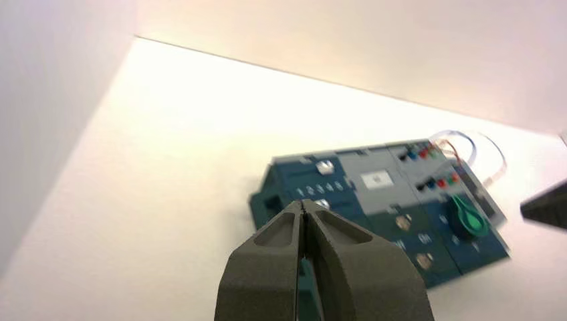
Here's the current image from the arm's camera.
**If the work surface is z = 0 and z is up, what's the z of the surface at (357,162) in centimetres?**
8.4 centimeters

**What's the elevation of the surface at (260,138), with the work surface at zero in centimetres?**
0.0 centimeters

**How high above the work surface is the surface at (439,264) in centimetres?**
8.6 centimeters

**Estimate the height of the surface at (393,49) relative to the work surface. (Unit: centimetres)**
11.7 centimeters

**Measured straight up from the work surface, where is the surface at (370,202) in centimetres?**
8.4 centimeters

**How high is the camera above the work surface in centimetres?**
41.2 centimeters

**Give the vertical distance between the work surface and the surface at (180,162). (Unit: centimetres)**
0.0 centimeters

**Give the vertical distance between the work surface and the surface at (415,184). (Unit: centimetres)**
8.5 centimeters

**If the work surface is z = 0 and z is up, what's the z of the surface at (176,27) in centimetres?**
4.5 centimeters

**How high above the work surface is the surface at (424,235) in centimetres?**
8.6 centimeters

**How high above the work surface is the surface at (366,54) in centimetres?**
9.2 centimeters

